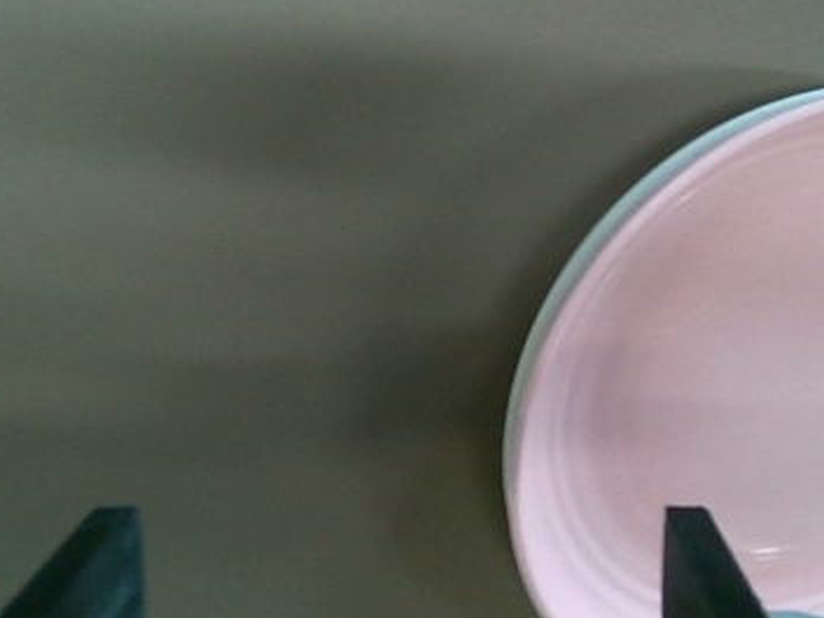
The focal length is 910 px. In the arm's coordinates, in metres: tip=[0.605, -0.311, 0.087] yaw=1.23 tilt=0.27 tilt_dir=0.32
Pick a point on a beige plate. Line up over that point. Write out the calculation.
Beige plate: pixel (575, 283)
Where the gripper would land: (366, 315)
Offset right in the picture ≈ 0.055 m
Offset up in the picture ≈ 0.012 m
Picture right, in the arm's axes = (cos(yaw), sin(yaw)) = (cos(1.23), sin(1.23)) = (0.334, 0.942)
Picture up, in the arm's axes = (-sin(yaw), cos(yaw)) = (-0.942, 0.334)
Move = offset right × picture right + offset up × picture up = 0.055 × (0.334, 0.942) + 0.012 × (-0.942, 0.334) = (0.007, 0.056) m
Target = tip + move = (0.605, -0.311) + (0.007, 0.056) = (0.612, -0.255) m
Distance to move = √(0.007² + 0.056²) = 0.056 m
Lined up already (within 0.02 m)? 0.056 ≥ 0.02, so no
